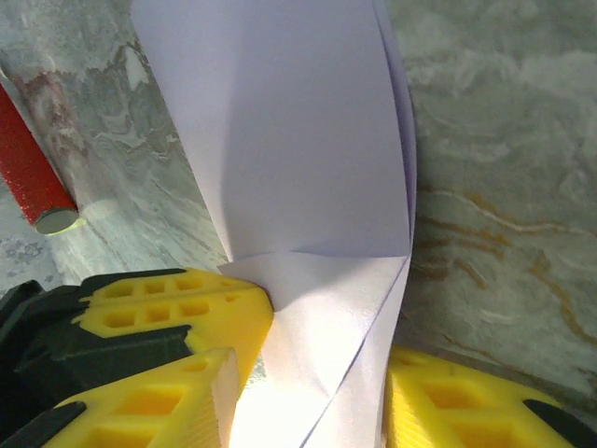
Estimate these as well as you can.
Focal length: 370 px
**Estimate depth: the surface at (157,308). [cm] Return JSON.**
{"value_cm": 12.5}

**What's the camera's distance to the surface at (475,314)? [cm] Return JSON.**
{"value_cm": 8.3}

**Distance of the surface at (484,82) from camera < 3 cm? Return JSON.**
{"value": false}

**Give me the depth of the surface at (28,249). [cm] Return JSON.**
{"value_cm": 60.7}

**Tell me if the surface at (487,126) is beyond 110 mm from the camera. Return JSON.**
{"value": false}

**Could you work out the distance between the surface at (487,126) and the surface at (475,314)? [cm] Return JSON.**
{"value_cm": 4.2}

